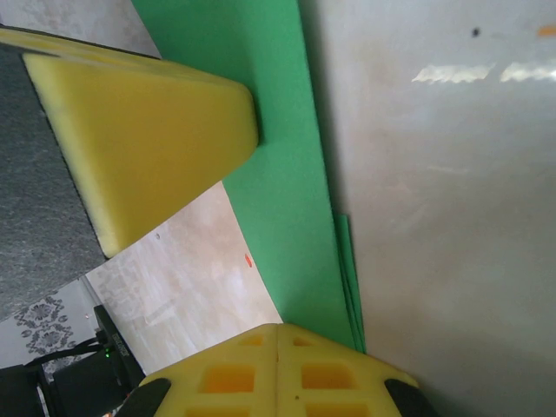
(1) Find the distance between the spot at (404, 282) and the camera. I need it in metres.
Solution: Maybe 0.061 m.
(2) Tell me the distance between the camera and the spot at (211, 245). I need it in metres.
Solution: It's roughly 0.118 m from the lens.
(3) Depth of the spot at (241, 371) from the viewer, in metres?
Solution: Estimated at 0.070 m.
